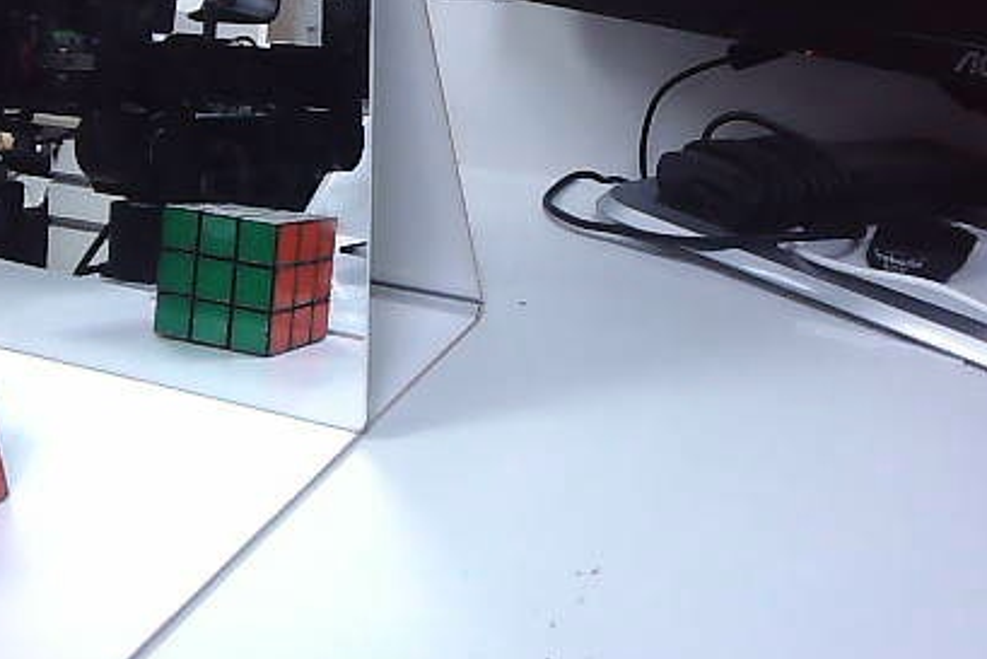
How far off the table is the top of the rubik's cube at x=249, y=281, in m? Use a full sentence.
Measured up from the table, the highest point of the rubik's cube at x=249, y=281 is at 0.058 m.

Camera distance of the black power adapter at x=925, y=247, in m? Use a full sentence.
The picture puts the black power adapter at x=925, y=247 at a depth of 0.451 m.

